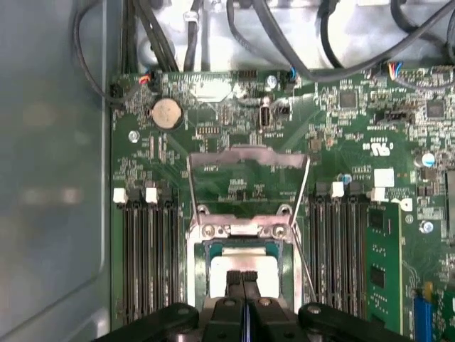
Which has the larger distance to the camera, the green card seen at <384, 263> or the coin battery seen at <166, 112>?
the coin battery

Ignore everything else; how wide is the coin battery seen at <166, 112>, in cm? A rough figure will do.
~2 centimeters

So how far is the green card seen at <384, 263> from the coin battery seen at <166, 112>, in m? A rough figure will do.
~0.16 meters

